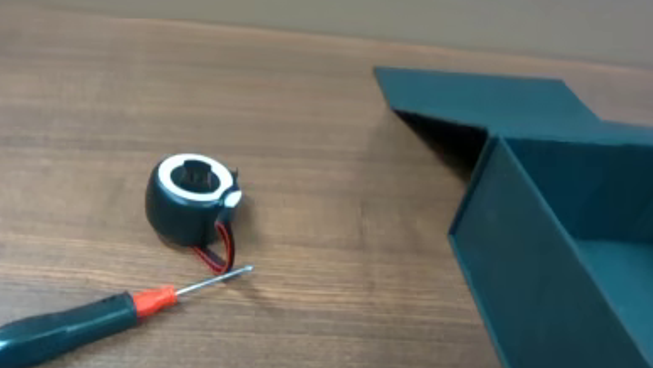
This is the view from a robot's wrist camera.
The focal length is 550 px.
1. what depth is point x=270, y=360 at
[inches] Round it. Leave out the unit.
11
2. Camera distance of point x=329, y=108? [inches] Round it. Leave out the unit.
19
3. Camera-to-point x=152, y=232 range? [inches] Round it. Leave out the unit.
13
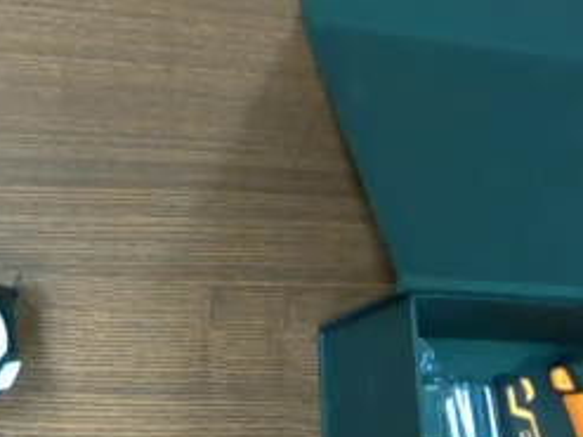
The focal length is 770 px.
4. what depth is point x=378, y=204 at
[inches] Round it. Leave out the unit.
13
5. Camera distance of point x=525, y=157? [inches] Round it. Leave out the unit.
15
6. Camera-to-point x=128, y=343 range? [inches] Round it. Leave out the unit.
13
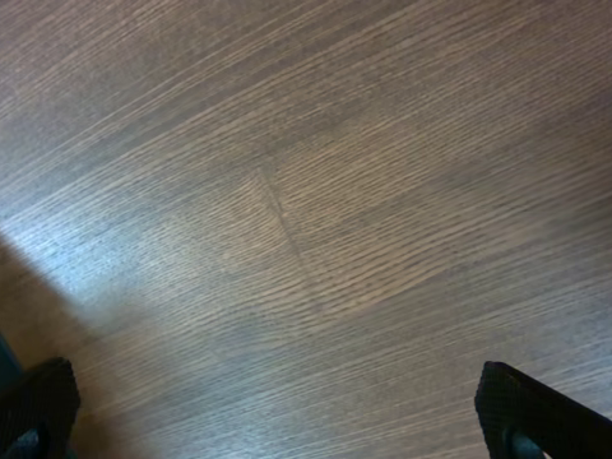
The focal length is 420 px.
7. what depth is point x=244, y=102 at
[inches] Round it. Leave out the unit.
9
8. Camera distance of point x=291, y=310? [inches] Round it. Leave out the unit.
10
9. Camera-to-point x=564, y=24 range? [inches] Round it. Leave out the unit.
9
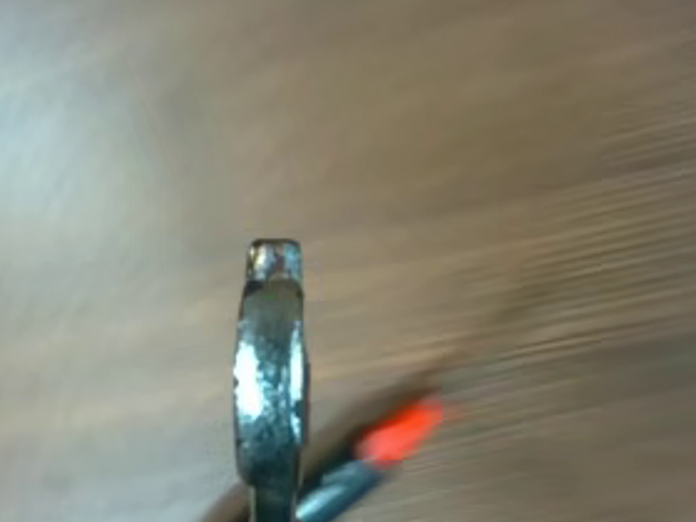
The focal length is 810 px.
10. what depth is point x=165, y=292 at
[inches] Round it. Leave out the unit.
9
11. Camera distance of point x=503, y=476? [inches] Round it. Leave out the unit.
10
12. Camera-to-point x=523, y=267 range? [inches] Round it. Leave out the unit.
9
